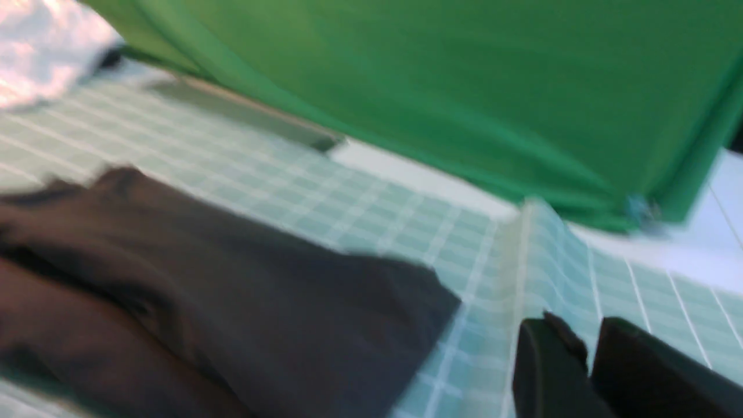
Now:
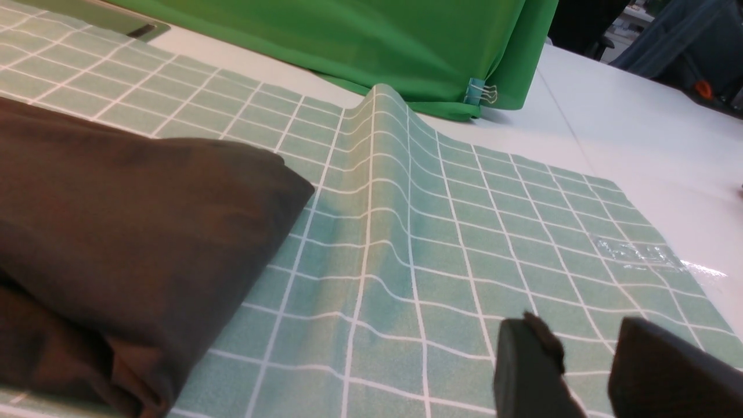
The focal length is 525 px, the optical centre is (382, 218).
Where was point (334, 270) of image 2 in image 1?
[478, 386]
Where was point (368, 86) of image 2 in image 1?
[519, 194]
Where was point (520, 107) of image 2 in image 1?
[683, 219]
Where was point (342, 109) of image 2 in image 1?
[495, 221]
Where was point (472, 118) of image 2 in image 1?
[629, 229]
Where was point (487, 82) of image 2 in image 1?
[648, 198]
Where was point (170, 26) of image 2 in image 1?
[347, 140]
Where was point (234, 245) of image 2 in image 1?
[391, 355]
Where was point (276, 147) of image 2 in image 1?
[433, 257]
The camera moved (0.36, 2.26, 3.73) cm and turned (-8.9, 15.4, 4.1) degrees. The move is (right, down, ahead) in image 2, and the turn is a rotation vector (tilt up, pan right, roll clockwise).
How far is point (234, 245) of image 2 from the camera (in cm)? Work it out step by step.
In image 1: (391, 355)
Lens distortion: small
Without the rotation = (391, 355) rotated by (8.9, -15.4, -4.1) degrees = (256, 277)
Shift in y = 277 - 245 = 32 px
Pixels from centre = 277 - 218 = 59 px
Depth = (focal length * move down - pixels from centre * move ahead) / shift = (525 * 2.26 - 59 * 3.73) / 32 = (1186.5 - 220.07) / 32 = 966.43 / 32 = 30.2 cm
